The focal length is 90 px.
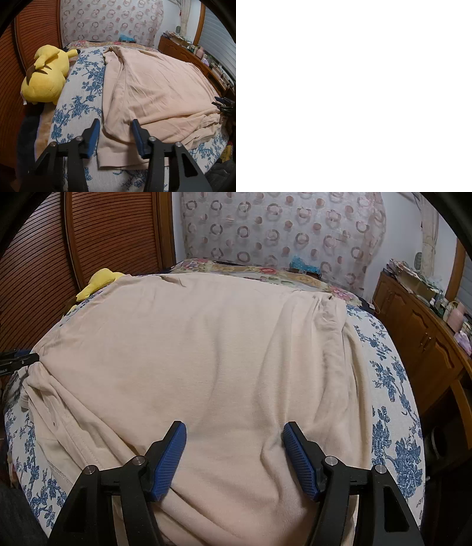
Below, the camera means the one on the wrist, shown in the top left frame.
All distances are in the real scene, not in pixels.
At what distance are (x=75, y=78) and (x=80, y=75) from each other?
13 mm

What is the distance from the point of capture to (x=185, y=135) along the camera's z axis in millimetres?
109

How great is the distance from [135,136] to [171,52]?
81.09 inches

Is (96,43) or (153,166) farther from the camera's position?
(96,43)

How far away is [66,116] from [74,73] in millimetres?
112

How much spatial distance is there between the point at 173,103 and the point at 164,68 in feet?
0.46

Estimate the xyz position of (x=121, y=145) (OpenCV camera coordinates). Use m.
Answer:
(0.004, 0.059, 0.100)

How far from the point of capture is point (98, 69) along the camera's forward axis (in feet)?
0.70

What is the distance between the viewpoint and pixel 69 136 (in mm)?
102

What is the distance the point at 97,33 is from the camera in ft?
5.19

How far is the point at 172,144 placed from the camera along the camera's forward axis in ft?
0.22

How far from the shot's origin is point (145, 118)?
124 millimetres

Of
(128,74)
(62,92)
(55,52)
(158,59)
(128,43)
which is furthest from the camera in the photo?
(128,43)

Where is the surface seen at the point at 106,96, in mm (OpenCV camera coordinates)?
(-19, 1, 153)

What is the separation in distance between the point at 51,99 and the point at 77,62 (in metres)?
0.23

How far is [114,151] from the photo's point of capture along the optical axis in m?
0.10

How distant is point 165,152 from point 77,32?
217.0 centimetres

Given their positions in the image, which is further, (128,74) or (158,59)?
(158,59)

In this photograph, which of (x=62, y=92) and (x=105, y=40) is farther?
(x=105, y=40)

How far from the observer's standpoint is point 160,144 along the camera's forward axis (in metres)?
0.07

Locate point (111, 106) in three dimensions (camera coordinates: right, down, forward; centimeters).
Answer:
(-0.9, 1.6, 13.3)

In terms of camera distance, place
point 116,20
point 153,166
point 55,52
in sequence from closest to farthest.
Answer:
point 153,166 < point 55,52 < point 116,20

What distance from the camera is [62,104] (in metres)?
0.14
